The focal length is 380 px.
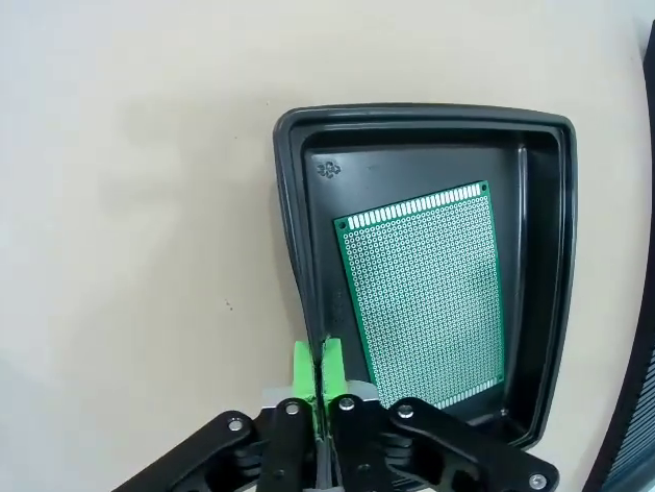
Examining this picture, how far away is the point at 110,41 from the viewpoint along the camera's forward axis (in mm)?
125

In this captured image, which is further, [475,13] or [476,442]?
[475,13]

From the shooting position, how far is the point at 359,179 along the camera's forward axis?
0.149 meters

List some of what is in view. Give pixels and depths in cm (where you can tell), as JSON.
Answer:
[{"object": "tray wall", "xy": [296, 257]}, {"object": "BCB", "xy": [423, 299], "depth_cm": 16.5}]

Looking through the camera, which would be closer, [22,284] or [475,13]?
[22,284]

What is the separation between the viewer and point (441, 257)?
6.40 inches

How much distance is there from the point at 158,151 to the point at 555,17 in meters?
0.226

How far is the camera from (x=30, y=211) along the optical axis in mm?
130

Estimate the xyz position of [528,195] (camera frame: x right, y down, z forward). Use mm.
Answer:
(97, -25, 163)

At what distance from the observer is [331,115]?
11.9 centimetres

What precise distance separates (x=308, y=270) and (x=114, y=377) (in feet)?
0.367

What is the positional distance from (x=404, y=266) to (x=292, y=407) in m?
0.080

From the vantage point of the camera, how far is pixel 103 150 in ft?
0.440

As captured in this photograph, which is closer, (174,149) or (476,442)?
(476,442)

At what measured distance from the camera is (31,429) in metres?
0.145

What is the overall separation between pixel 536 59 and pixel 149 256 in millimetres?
217

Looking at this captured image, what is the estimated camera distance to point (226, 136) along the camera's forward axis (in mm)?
144

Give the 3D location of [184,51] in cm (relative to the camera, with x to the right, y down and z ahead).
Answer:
(-5.9, -8.0, 13.4)
